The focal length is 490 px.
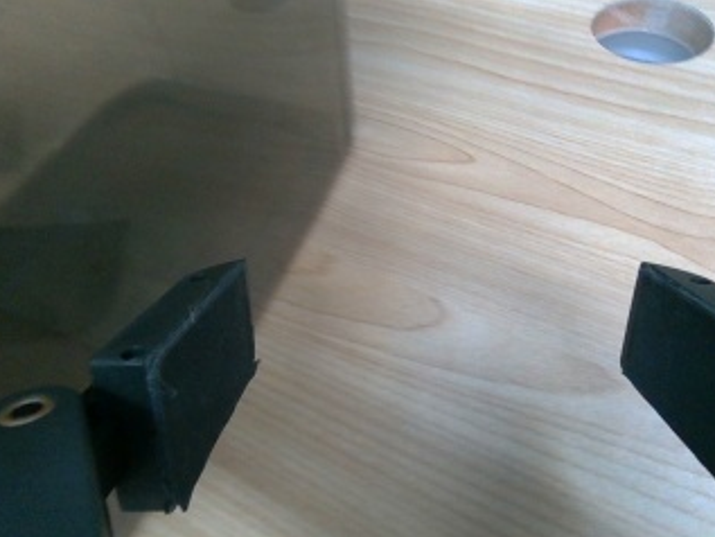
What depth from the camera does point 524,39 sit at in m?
0.21

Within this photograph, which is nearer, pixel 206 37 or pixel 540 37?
pixel 540 37

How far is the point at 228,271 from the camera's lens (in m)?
0.09

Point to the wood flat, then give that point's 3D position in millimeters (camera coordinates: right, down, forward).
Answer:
(125, 134), at (-99, -57, 216)

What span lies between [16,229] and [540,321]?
193 millimetres

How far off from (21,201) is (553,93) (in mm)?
217

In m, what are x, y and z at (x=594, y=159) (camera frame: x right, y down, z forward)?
(0.085, -0.039, 0.171)

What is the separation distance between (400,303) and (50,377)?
0.363 feet

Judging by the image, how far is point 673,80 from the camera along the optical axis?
187 millimetres

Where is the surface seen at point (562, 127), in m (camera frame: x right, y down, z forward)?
(0.078, -0.054, 0.182)

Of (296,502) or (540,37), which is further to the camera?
(540,37)

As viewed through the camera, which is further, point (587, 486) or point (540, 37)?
point (540, 37)

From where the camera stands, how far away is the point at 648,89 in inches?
7.31

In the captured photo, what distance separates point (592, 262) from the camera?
0.489ft

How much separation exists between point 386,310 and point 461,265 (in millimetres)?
28

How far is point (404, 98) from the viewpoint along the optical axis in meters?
0.20

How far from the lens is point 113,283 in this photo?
17.4 centimetres

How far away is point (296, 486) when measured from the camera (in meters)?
0.13
